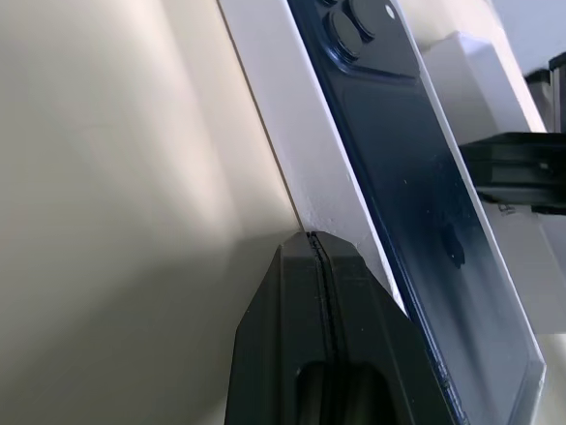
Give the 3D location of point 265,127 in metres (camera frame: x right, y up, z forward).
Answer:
(-0.005, 0.025, 0.114)

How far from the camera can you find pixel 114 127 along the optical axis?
0.082 m

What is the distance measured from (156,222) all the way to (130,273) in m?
0.013

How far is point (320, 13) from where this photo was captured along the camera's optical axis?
10.8cm

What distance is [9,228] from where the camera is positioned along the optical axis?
0.064 meters

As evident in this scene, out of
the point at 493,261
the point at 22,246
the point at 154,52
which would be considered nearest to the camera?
the point at 22,246

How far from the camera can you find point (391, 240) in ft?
0.316

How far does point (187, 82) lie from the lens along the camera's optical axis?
0.319ft

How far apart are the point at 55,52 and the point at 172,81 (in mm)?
27

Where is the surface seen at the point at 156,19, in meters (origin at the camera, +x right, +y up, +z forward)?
(-0.034, 0.051, 0.099)

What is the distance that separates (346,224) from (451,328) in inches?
1.63

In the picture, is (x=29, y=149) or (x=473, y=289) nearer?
(x=29, y=149)

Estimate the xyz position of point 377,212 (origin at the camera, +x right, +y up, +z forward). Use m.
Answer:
(0.024, 0.000, 0.096)

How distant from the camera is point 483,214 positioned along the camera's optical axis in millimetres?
152

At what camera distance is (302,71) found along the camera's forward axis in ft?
0.323

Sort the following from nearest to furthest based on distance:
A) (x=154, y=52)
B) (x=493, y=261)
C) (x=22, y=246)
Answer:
1. (x=22, y=246)
2. (x=154, y=52)
3. (x=493, y=261)

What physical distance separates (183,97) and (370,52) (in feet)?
0.205

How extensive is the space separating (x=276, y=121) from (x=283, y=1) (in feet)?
0.102

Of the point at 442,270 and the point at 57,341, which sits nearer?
the point at 57,341

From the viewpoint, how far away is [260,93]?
0.108 m

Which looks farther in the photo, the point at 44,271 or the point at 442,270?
the point at 442,270

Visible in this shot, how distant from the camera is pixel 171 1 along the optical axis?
104mm

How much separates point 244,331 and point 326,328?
0.013 meters
